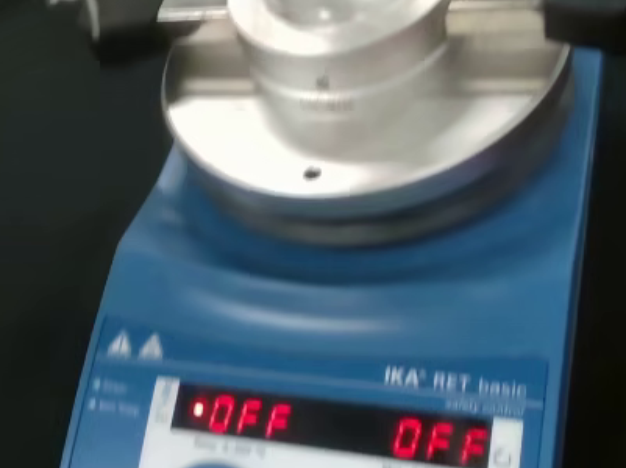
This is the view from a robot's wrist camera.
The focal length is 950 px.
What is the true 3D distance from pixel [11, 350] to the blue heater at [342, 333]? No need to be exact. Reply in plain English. distance from pixel [11, 350] to the blue heater at [342, 333] is roughly 0.17 m
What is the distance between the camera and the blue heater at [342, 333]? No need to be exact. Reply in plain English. In camera coordinates, the blue heater at [342, 333] has a depth of 0.31 m.
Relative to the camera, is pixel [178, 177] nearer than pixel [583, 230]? no
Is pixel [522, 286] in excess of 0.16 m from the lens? yes
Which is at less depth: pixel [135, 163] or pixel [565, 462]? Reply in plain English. Of pixel [565, 462] and pixel [135, 163], the one nearer the lens is pixel [565, 462].
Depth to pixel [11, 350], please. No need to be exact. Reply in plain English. Measured from the camera, pixel [11, 350] is 0.40 m away.
